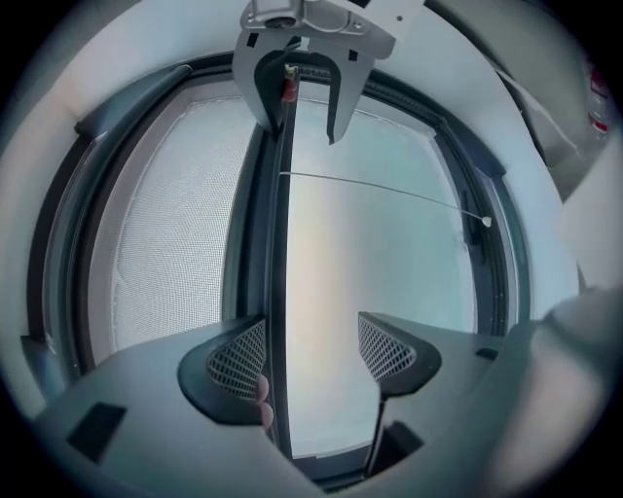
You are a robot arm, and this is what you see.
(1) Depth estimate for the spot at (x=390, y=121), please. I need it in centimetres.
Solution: 33.2 cm or so.
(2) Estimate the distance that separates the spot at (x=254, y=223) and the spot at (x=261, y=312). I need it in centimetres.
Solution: roughly 6.5 cm
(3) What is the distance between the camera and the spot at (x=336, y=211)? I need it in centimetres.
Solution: 22.2 cm, roughly.
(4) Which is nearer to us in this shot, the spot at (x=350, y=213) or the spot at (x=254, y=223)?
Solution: The spot at (x=254, y=223) is nearer.
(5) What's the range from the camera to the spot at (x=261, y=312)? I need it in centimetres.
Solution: Around 9.4 cm.
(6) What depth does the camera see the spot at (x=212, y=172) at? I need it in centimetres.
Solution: The camera is 20.4 cm from the spot at (x=212, y=172).
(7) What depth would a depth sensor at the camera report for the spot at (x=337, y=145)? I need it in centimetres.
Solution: 26.1 cm or so.
